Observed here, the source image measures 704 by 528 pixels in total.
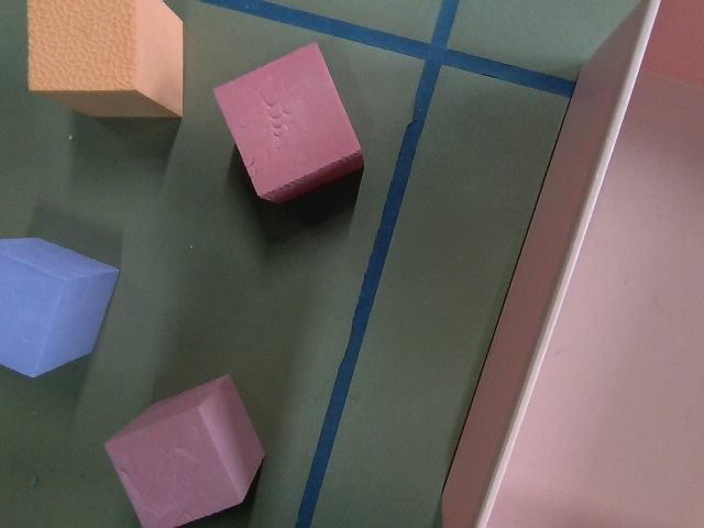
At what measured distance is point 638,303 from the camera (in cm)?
31.9

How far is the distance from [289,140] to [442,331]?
15.4 centimetres

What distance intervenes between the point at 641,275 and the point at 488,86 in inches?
5.98

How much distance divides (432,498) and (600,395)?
127 mm

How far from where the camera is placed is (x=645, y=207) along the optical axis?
0.315 meters

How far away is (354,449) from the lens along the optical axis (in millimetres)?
335

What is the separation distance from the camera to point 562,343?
32.3cm

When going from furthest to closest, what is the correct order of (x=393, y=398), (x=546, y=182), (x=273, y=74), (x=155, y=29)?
1. (x=393, y=398)
2. (x=546, y=182)
3. (x=155, y=29)
4. (x=273, y=74)

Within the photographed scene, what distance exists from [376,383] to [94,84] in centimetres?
23.9

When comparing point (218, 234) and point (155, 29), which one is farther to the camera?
point (218, 234)

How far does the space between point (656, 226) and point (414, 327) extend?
163 mm

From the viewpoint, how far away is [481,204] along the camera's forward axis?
0.321 meters

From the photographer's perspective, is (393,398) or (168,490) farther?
(393,398)

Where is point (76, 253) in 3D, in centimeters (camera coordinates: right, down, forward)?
(-18.1, -0.6, 33.3)

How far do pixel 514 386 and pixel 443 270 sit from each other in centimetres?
10.1

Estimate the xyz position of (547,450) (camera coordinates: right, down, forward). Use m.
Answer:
(0.125, 0.121, 0.327)

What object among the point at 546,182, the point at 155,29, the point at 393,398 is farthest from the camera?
the point at 393,398

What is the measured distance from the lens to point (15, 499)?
0.350 metres

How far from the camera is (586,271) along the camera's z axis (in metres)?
0.319

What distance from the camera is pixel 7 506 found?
13.81 inches

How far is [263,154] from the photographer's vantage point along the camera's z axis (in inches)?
10.56

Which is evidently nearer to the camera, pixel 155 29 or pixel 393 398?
pixel 155 29

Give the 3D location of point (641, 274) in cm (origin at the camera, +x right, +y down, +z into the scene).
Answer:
(18.0, 0.8, 31.7)
